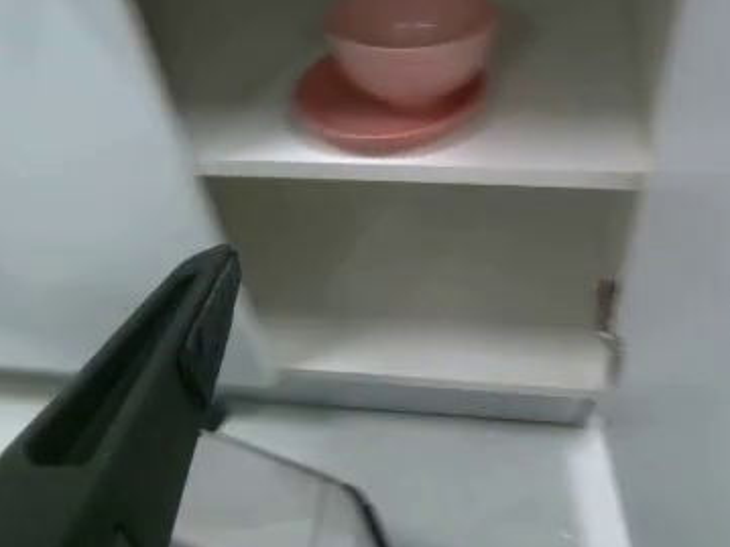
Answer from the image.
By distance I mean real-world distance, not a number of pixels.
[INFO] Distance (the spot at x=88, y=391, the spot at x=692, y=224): 400 millimetres
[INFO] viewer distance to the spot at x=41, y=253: 662 millimetres
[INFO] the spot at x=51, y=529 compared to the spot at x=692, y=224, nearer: the spot at x=51, y=529
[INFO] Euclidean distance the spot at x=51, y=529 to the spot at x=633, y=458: 586 millimetres
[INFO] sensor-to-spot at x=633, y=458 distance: 569 millimetres
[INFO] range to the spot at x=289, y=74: 633 millimetres
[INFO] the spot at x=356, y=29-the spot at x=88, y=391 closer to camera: the spot at x=88, y=391
